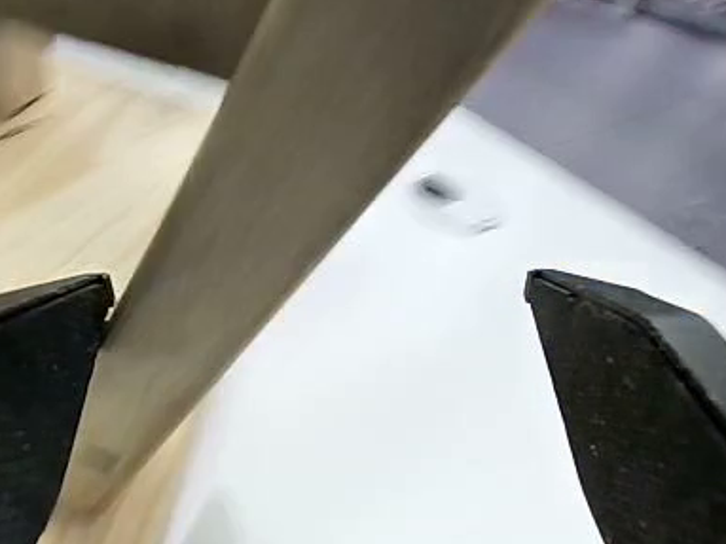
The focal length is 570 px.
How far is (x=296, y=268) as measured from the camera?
0.265 feet

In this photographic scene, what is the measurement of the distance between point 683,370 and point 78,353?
78mm

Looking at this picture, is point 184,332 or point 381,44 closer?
point 381,44

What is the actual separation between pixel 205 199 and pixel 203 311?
0.078 feet

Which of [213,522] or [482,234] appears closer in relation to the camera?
[213,522]

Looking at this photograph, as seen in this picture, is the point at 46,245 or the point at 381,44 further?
the point at 46,245

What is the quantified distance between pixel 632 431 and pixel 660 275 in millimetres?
333

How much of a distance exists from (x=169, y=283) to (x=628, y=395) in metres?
0.063

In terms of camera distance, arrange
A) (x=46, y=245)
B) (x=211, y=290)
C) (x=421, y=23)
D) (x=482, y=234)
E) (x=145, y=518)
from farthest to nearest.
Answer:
(x=482, y=234) > (x=46, y=245) > (x=145, y=518) > (x=211, y=290) > (x=421, y=23)

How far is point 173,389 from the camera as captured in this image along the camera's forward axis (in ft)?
0.350

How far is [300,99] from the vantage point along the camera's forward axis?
6.2 centimetres

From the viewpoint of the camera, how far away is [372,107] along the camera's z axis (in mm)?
63

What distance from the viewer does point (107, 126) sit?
11.76 inches

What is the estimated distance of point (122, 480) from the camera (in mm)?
138

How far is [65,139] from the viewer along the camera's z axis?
276 millimetres

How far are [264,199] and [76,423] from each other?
4.6cm

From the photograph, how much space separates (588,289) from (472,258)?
23.2 centimetres

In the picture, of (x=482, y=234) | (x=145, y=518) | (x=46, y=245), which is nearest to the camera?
(x=145, y=518)

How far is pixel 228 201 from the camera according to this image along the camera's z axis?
0.072 metres

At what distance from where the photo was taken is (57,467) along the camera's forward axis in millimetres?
78

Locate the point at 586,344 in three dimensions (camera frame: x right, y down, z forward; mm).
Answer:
(31, 10, 85)

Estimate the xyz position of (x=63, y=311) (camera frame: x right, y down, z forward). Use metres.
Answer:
(-0.043, 0.006, 0.078)

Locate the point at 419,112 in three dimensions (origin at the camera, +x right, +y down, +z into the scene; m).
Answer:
(0.006, -0.018, 0.064)
